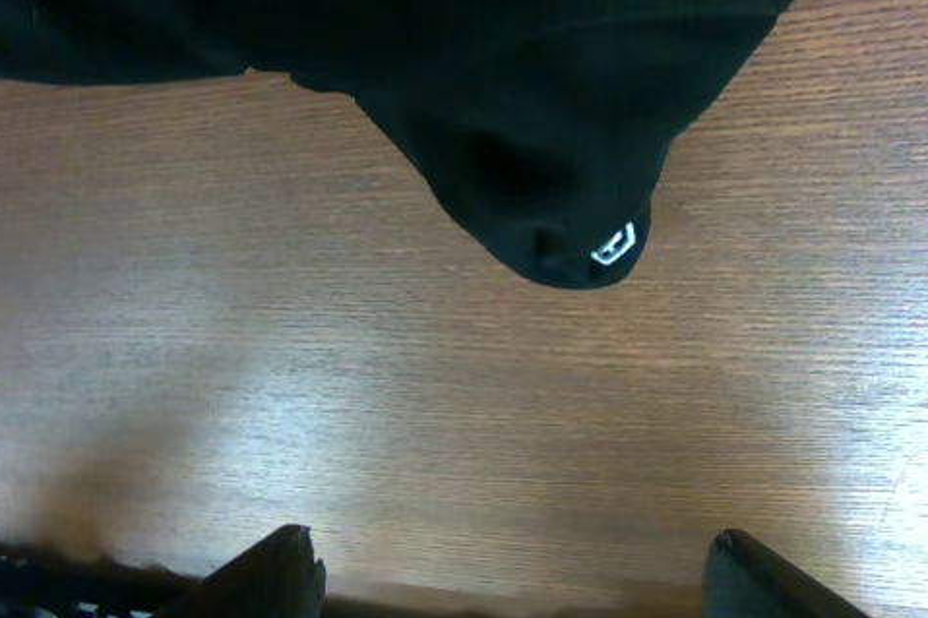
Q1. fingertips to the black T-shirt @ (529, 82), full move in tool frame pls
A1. right: 5 mm; up: 62 mm; forward: 100 mm

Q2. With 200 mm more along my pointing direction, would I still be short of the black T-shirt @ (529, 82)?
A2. no

